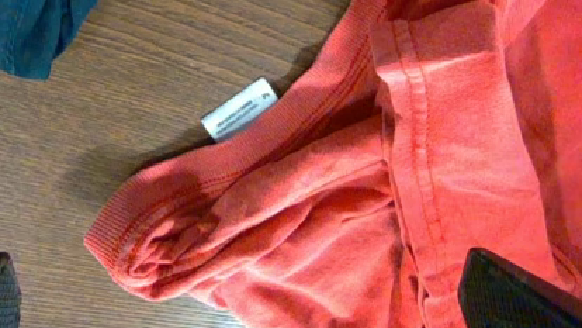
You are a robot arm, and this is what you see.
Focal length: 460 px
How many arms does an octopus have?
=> An octopus has eight arms.
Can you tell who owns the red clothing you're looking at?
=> No, I can't tell from the photo who owns the red clothing.
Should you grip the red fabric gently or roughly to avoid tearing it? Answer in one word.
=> Gently
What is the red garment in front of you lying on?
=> The red garment is lying on a brown wood-grain surface.
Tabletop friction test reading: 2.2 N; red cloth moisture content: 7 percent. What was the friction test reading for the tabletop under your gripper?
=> The tabletop's friction test reading was 2.2 N.
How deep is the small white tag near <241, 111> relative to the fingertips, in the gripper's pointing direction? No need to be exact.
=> around 109 millimeters
